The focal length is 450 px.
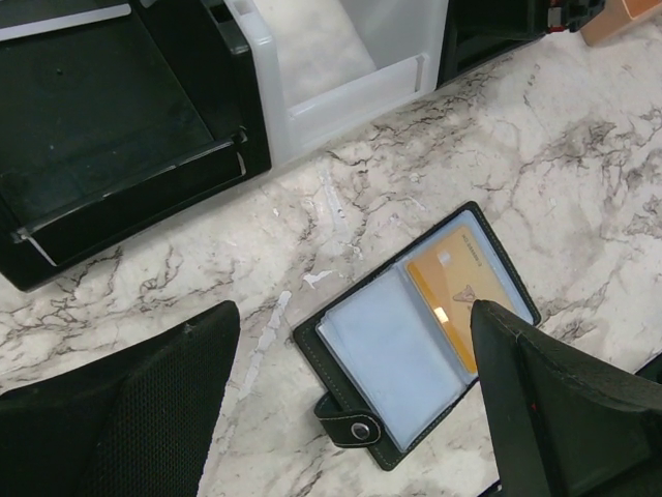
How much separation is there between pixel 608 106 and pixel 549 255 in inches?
6.55

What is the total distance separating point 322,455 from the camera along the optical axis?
25.5 cm

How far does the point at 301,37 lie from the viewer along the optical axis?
0.281m

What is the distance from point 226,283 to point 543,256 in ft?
0.780

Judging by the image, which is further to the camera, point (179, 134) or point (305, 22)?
point (305, 22)

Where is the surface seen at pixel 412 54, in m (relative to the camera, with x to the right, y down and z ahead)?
(0.047, -0.112, 0.255)

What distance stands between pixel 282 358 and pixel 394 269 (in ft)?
0.283

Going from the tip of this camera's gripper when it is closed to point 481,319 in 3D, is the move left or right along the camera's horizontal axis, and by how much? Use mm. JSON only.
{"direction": "right", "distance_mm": 38}

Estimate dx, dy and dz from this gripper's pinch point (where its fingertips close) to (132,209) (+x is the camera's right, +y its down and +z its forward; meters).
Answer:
(-0.094, -0.037, 0.055)

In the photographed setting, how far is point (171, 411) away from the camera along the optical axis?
102 millimetres

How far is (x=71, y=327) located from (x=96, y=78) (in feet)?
0.406

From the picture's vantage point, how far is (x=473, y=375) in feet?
0.949

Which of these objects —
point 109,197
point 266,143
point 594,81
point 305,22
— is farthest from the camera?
point 594,81

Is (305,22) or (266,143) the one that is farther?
(305,22)

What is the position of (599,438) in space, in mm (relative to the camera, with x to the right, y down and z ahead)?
(41, 29, 63)

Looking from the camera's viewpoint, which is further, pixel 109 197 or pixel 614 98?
pixel 614 98

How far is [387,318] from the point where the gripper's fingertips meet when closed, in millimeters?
123

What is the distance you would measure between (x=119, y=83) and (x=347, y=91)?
4.58 inches

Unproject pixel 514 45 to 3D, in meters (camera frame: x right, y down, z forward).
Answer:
(0.128, -0.142, 0.301)

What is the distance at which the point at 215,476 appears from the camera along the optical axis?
235mm

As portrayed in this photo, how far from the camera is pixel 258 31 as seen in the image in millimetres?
184

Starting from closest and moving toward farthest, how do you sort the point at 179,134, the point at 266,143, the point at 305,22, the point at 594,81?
the point at 266,143
the point at 179,134
the point at 305,22
the point at 594,81

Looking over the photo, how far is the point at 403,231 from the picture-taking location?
292 millimetres

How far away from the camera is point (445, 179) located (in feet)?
1.015

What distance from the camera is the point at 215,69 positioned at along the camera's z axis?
20.1 cm

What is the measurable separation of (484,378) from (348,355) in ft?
0.427

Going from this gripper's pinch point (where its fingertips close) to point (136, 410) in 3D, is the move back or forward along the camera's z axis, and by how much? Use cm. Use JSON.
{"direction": "back", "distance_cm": 6.1}
